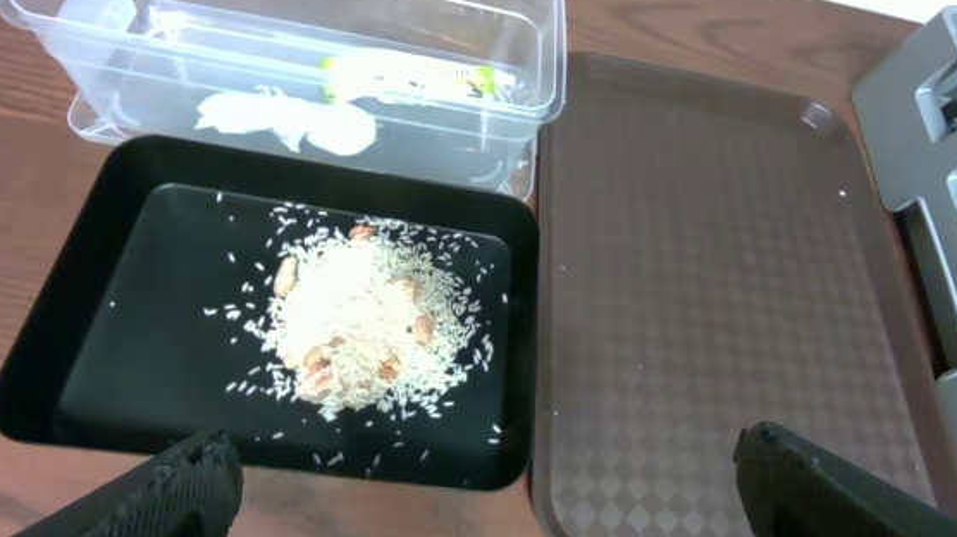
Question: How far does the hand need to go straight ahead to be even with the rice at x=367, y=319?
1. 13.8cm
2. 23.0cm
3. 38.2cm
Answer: 2. 23.0cm

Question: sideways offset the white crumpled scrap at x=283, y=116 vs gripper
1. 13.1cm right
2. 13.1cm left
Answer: 2. 13.1cm left

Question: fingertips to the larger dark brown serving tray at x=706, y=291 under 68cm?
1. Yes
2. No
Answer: 1. Yes

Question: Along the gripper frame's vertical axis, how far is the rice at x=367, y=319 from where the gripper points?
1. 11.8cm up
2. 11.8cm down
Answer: 2. 11.8cm down

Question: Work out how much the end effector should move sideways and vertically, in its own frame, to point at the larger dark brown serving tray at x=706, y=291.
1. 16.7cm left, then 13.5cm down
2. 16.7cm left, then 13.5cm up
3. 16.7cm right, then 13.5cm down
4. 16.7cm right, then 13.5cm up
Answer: 3. 16.7cm right, then 13.5cm down

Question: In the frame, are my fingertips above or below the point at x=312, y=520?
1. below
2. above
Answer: 2. above

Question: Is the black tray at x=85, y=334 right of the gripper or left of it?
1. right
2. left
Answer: 2. left

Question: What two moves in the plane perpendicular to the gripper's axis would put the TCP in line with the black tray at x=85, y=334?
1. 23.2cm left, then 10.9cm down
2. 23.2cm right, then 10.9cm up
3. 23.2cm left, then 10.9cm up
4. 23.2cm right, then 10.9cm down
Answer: 1. 23.2cm left, then 10.9cm down

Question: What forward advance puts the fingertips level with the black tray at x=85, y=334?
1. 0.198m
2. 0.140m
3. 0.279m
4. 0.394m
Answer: 1. 0.198m

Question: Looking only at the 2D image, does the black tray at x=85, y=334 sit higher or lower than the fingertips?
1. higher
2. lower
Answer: 1. higher

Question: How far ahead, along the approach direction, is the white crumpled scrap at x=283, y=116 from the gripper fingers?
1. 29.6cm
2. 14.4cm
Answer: 1. 29.6cm

